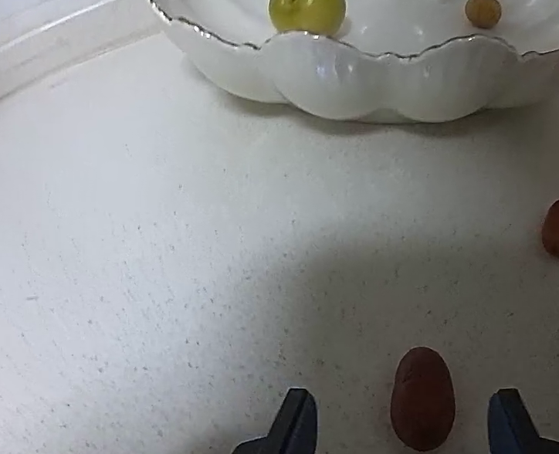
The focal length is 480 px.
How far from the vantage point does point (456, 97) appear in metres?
0.184

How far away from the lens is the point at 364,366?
0.150m

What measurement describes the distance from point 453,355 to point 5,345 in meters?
0.186

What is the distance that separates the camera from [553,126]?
22.6 cm

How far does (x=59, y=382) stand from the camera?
165 millimetres

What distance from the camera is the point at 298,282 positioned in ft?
0.583

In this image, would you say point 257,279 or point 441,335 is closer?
point 441,335

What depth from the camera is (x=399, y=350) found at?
151mm

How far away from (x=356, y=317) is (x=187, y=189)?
0.108 metres

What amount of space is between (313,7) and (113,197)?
158 millimetres

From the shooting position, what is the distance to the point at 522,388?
0.133 metres

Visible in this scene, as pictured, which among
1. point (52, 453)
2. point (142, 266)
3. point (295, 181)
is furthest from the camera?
point (295, 181)

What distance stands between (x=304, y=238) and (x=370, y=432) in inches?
3.33

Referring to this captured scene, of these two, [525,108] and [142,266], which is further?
[525,108]

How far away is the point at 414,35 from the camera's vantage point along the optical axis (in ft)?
0.980

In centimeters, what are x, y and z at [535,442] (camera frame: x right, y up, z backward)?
(5.0, -4.4, -7.8)

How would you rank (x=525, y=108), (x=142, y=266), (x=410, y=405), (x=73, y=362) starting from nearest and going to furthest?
1. (x=410, y=405)
2. (x=73, y=362)
3. (x=142, y=266)
4. (x=525, y=108)

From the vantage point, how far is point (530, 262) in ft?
0.546

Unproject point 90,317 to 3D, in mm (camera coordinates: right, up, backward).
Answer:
(-80, -34, -184)

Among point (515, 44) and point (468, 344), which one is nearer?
point (468, 344)

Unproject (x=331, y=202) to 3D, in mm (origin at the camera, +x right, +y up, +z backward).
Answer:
(22, 10, -205)

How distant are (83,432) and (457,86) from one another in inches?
7.59

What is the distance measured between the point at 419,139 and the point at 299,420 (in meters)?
0.167
